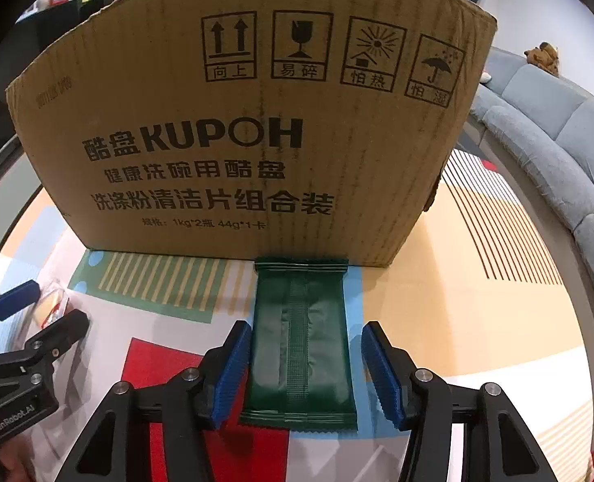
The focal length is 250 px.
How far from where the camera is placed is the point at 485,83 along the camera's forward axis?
129.9 centimetres

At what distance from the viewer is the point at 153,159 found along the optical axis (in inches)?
3.58

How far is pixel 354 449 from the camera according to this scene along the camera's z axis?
8.5 cm

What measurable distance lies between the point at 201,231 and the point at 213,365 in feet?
0.243

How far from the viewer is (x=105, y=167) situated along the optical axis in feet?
0.300

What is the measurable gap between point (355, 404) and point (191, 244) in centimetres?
12.4

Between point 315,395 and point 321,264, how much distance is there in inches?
2.84

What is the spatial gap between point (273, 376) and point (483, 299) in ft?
0.495

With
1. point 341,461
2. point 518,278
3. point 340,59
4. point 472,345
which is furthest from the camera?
point 518,278

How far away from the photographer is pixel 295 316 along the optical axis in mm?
122

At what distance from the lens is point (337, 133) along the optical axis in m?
0.082

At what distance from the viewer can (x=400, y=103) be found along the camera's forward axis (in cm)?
6.9

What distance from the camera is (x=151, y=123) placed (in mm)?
77

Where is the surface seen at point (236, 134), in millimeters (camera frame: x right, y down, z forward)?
(-22, -39, 84)

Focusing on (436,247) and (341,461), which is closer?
(341,461)

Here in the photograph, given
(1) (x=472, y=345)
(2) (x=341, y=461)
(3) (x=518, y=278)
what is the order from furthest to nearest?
(3) (x=518, y=278) → (1) (x=472, y=345) → (2) (x=341, y=461)

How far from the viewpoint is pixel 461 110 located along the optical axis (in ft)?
0.219

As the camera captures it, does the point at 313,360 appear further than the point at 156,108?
Yes

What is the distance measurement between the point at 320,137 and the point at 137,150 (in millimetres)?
76

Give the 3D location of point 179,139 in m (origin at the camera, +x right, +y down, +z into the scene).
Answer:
(-0.046, -0.040, 0.084)

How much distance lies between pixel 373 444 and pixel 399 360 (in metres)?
0.053

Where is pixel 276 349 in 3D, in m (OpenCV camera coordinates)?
(-0.010, 0.051, 0.111)

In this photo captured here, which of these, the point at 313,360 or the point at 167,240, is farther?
the point at 167,240
